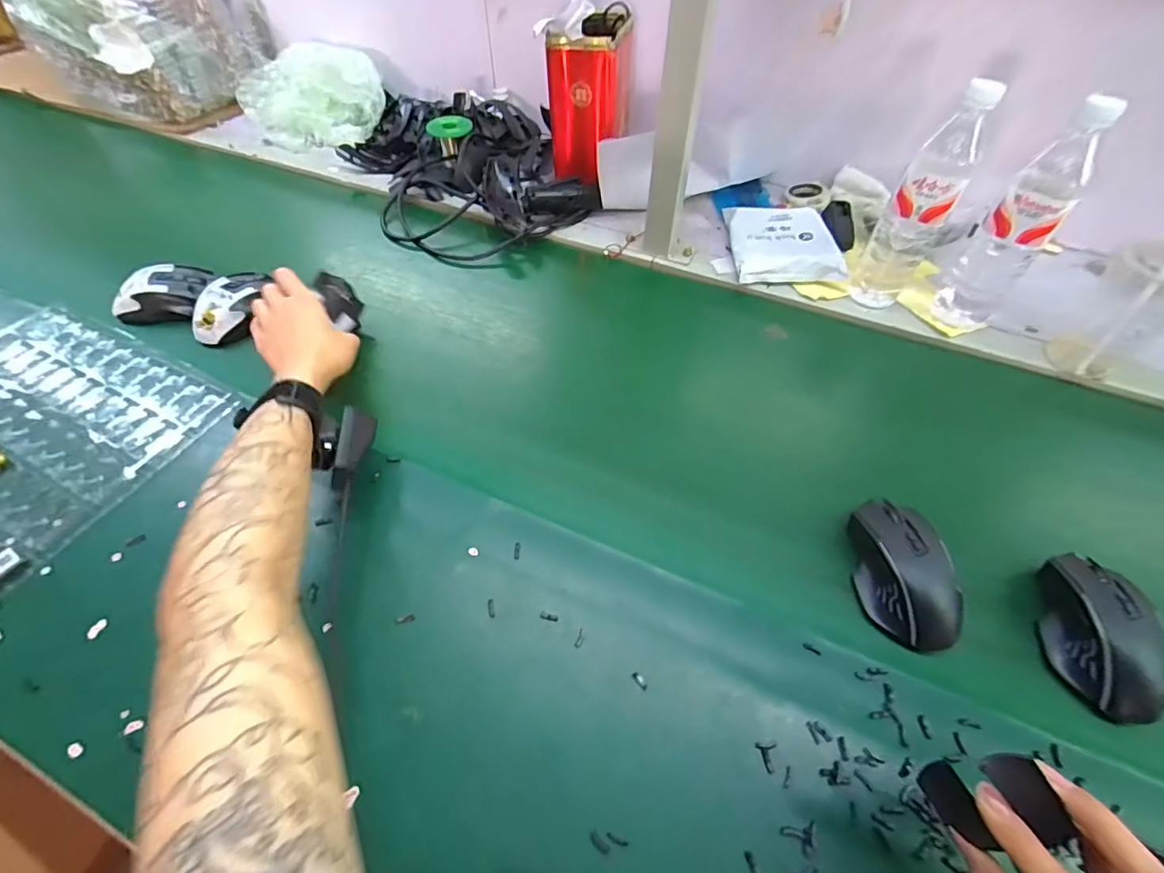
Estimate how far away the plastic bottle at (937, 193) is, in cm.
54.1
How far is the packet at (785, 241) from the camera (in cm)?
67.3
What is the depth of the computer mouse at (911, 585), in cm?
39.9
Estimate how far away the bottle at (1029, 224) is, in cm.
52.7
